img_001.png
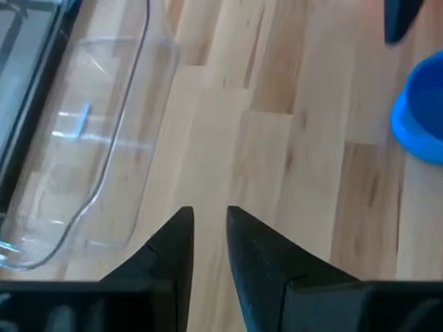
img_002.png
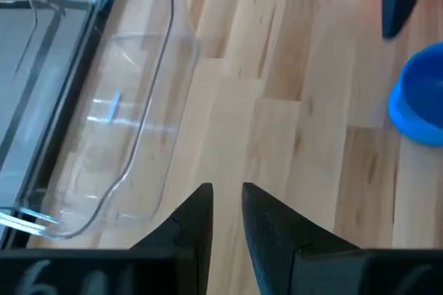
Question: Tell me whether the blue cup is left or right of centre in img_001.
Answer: Right

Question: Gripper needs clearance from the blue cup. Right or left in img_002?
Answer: Left

